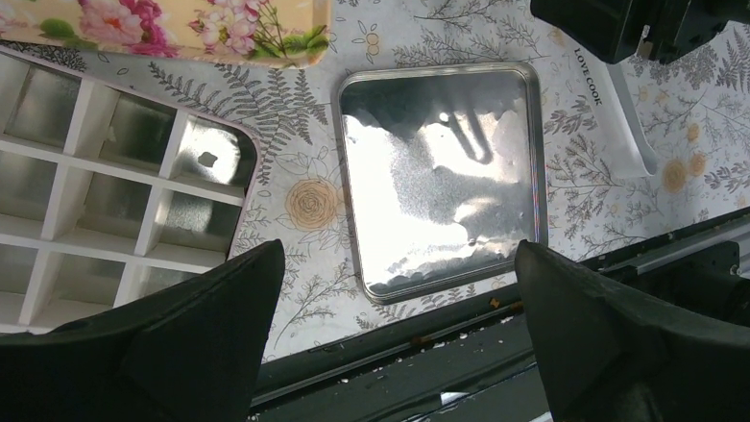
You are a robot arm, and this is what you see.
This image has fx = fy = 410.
Question: Would taping a card over the right half of the image leave the floral tray @ (222, 12) mostly uncovered?
Answer: yes

Question: Would the floral tray @ (222, 12) mostly fit inside a crop of the image's left half?
Answer: yes

